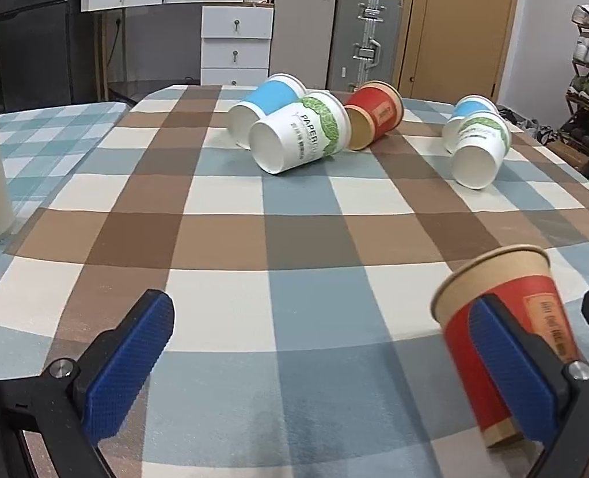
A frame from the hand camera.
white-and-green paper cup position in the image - <302, 141>
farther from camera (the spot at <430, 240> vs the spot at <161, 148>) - The spot at <161, 148>.
